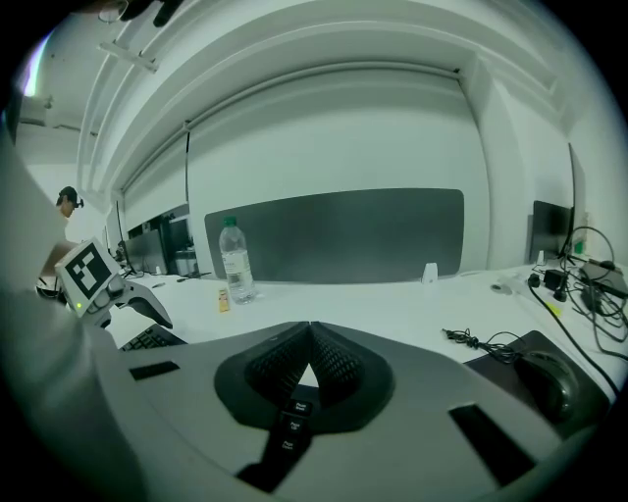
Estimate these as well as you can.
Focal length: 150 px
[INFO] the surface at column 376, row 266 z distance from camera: 0.376 meters
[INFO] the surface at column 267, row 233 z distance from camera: 0.416 meters
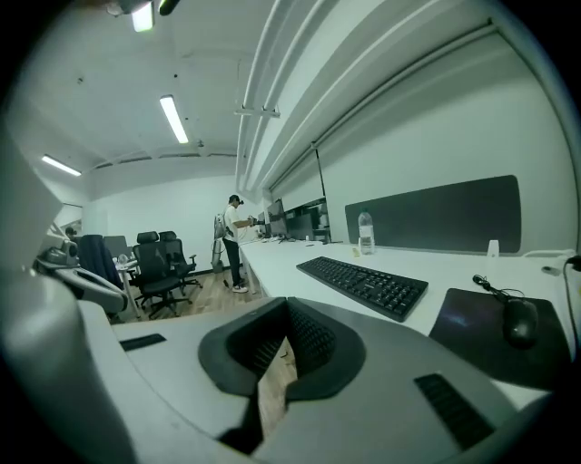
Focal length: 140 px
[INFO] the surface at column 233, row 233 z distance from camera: 2.252 meters
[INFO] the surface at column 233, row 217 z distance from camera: 2.273 meters
